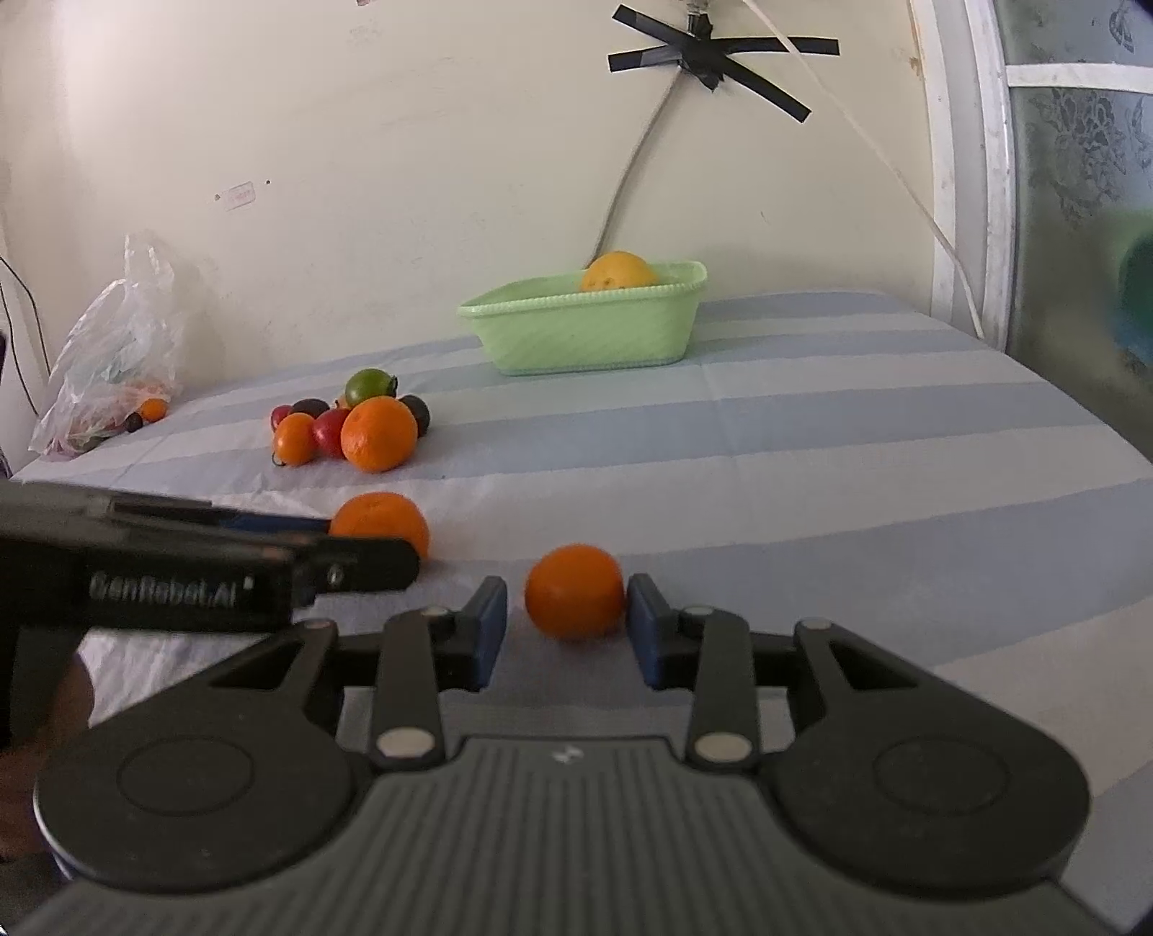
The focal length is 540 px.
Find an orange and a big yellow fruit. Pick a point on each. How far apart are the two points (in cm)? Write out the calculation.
Orange: at (574, 592), depth ≈ 12.7 cm
Big yellow fruit: at (614, 271), depth ≈ 40.9 cm
Difference in the image plane ≈ 18.8 cm
Depth difference = 40.9 - 12.7 = 28.2 cm
Total distance = √(difference in the image plane² + depth difference²) = √(18.8² + 28.2²) = 33.9 cm
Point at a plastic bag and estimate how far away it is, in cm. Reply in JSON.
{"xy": [122, 356], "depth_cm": 47.5}
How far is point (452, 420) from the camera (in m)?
0.319
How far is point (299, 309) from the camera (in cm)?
54.2
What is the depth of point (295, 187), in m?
0.471
